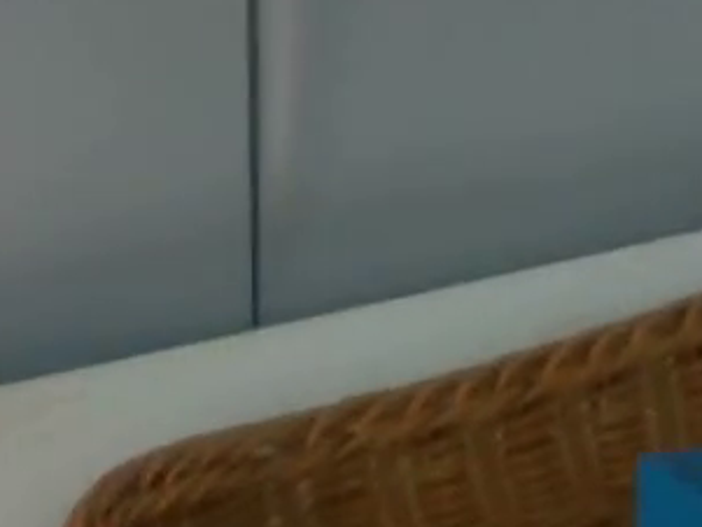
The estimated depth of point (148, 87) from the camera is 38 centimetres.
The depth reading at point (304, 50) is 40 centimetres.
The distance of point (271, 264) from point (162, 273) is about 4 centimetres.
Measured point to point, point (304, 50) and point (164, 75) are 4 centimetres apart.
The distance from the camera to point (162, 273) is 45 centimetres.
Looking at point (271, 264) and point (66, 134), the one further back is point (271, 264).
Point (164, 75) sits 38 centimetres from the camera.
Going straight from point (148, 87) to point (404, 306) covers 10 centimetres.
